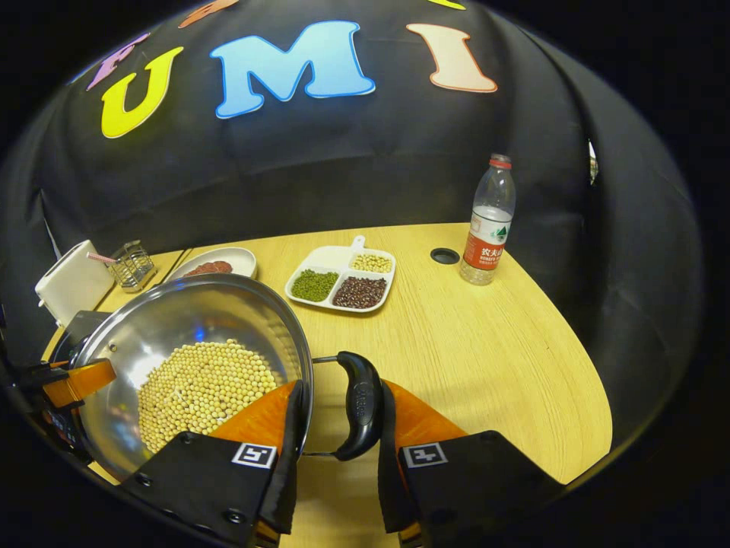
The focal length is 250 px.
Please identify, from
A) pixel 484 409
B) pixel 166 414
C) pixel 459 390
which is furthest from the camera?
pixel 459 390

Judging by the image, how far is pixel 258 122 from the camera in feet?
1.325

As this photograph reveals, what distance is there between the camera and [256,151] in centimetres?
44.8

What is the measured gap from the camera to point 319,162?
0.489 m

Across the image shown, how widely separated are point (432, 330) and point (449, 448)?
25.7 centimetres

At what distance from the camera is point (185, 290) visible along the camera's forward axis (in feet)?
0.743

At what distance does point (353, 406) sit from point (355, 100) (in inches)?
22.74

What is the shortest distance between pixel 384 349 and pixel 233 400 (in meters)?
0.188

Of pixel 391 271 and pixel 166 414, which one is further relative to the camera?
pixel 391 271

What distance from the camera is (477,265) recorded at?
0.370 m

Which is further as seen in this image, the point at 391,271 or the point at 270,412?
the point at 391,271

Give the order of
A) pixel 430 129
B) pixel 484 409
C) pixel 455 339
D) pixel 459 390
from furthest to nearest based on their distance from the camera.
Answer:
pixel 430 129 > pixel 455 339 > pixel 459 390 > pixel 484 409

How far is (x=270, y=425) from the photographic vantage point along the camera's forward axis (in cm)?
8.2

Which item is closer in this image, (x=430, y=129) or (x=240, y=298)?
(x=240, y=298)

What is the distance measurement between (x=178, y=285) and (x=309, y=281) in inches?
8.41

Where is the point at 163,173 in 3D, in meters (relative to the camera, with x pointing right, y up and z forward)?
(-0.512, 0.306, 0.420)

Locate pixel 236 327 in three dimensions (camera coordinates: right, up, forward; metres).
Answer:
(-0.137, -0.066, 0.231)

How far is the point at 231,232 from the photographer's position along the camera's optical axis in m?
0.566

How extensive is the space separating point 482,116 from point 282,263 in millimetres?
616

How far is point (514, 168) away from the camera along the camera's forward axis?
0.503 m

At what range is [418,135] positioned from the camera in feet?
1.513

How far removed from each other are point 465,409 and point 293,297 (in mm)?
292

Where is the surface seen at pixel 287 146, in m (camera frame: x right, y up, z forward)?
(-0.162, 0.323, 0.454)
